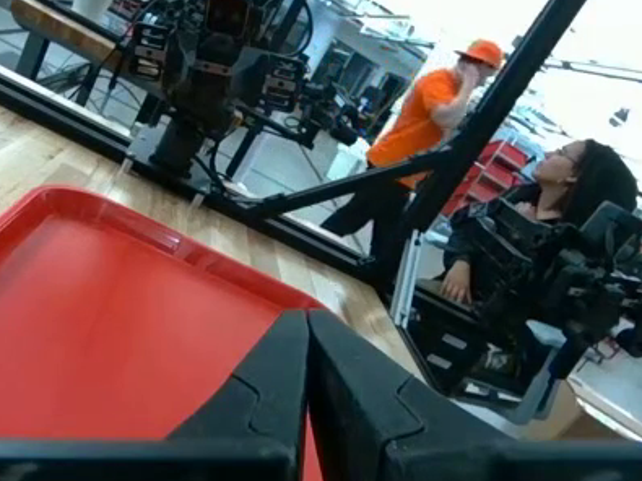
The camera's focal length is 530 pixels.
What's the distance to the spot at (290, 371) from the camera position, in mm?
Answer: The spot at (290, 371) sits about 76 millimetres away.
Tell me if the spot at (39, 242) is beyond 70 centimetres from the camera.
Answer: nope
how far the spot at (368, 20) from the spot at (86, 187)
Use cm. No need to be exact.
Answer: approx 464 centimetres
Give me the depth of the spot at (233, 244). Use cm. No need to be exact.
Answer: 69 centimetres, roughly.
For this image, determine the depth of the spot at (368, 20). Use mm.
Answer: It's roughly 4765 millimetres from the lens.
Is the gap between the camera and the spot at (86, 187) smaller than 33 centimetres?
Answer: nope
